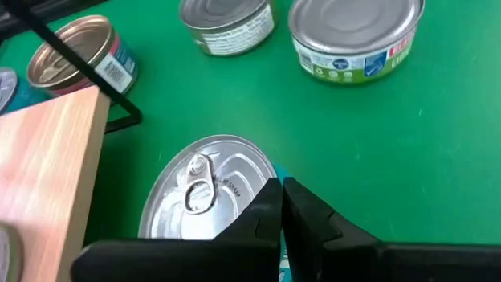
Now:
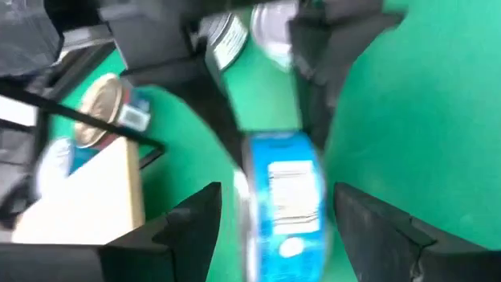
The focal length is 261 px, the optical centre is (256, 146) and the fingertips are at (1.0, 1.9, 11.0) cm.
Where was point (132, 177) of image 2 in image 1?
[93, 128]
